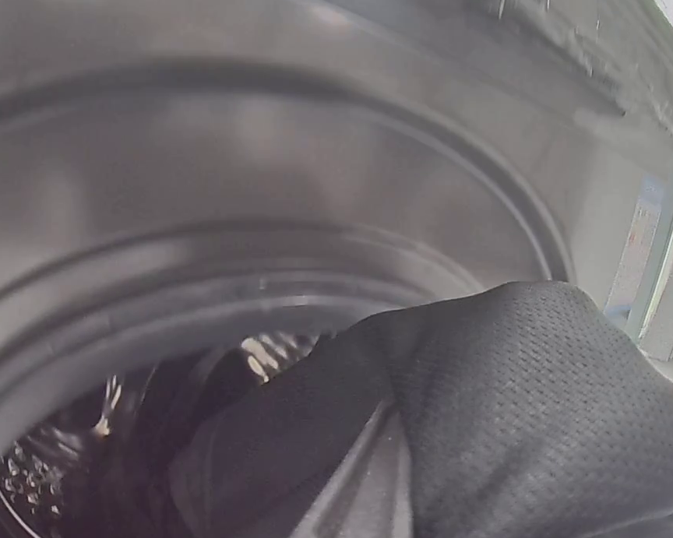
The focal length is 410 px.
Prompt: With the spot at (168,315) as zero, what's the depth of the spot at (208,389)? Report lengths in centimetres. No need to be exact.
Response: Something like 35 cm.

Prompt: What distance is the spot at (639,58) from the camera at? Report lengths in centimetres. No need to be exact.
Response: About 18 cm from the camera.

Prompt: Range to the spot at (241,121)? Report lengths in centimetres. No need to be exact.
Response: 12 cm from the camera.

Prompt: What depth would a depth sensor at the camera report for the spot at (215,114)? Report lengths in centimetres. No need to be exact.
Response: Its depth is about 12 cm.

Prompt: What's the depth of the spot at (178,66) in this frame? Report lengths in centimetres. No need to be exact.
Response: I'd say 10 cm.

Prompt: What's the camera's distance to the spot at (534,248)? Report lengths in centimetres. No need to be exact.
Response: Around 20 cm.

